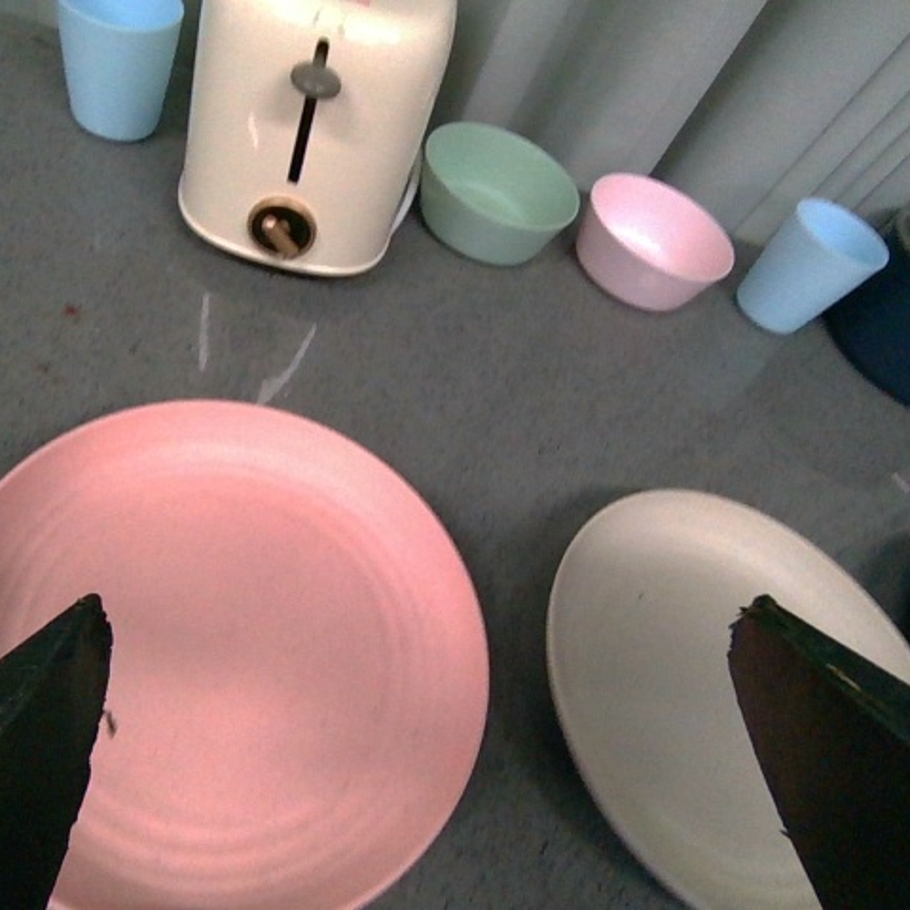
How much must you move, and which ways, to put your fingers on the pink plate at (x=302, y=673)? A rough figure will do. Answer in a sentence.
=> 3 cm left, 17 cm down and 16 cm forward to get there.
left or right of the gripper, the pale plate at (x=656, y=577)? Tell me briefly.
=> Right.
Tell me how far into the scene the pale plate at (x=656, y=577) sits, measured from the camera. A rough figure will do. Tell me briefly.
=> Looks like 40 cm.
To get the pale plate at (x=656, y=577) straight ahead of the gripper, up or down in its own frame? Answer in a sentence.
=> To aim directly at the pale plate at (x=656, y=577), the end effector must shift, in its own frame, down.
